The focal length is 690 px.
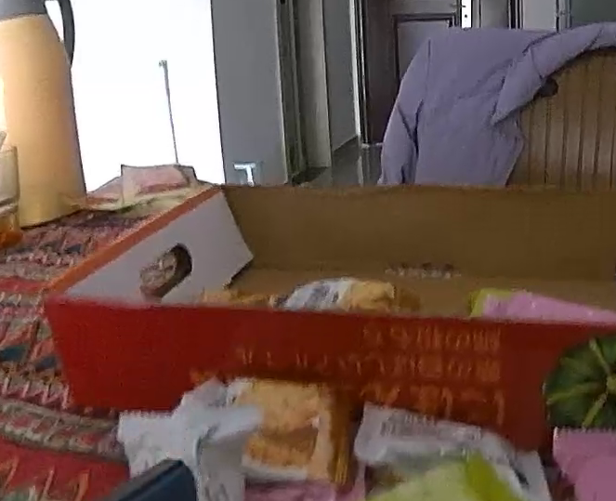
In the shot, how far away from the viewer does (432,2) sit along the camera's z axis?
4634mm

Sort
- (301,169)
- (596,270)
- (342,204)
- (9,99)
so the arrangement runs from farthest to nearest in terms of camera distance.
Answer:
(301,169) → (9,99) → (342,204) → (596,270)

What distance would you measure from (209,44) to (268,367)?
108.71 inches

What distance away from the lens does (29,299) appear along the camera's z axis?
21.84 inches

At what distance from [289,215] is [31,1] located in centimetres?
47.4

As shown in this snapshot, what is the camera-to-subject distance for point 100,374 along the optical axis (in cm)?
36.0

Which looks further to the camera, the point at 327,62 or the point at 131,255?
the point at 327,62

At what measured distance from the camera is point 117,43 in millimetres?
2987

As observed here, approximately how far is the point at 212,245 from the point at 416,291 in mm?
157

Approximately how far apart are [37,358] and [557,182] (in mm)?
1043

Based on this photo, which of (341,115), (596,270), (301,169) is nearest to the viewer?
(596,270)

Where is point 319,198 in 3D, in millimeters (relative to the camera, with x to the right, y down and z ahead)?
(8, -40, 535)

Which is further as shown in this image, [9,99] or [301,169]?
[301,169]

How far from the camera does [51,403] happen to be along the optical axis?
15.18 inches

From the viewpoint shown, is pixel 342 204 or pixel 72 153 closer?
pixel 342 204

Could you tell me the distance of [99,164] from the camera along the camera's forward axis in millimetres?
3204

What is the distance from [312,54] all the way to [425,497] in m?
4.17

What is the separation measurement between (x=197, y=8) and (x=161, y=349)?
2.77 m

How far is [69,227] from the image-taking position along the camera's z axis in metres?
0.76

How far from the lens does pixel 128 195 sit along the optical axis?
2.540ft

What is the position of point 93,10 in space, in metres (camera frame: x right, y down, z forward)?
(-1.019, -1.105, 2.969)

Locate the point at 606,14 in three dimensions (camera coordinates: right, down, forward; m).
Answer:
(1.307, -1.101, 2.801)

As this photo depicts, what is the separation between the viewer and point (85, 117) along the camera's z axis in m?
3.15
